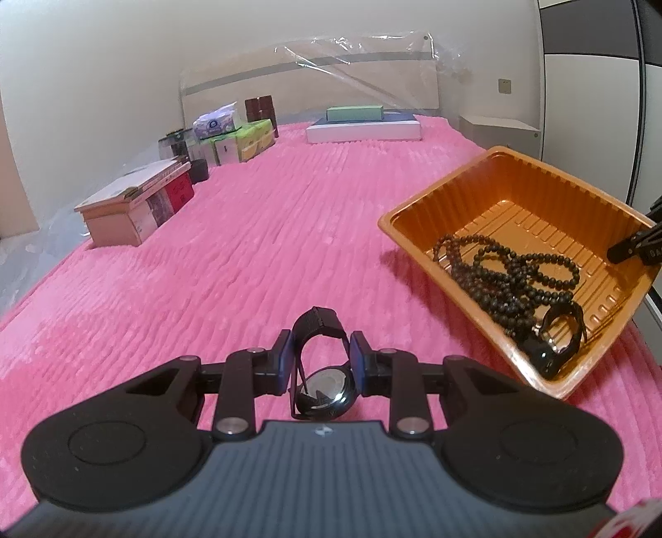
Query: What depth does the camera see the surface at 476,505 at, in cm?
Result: 3.5 centimetres.
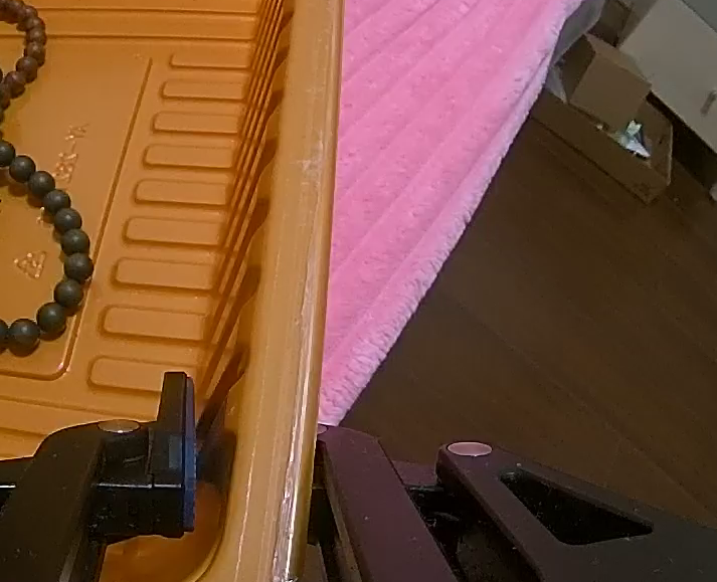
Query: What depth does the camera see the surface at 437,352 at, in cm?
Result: 97.5 centimetres.
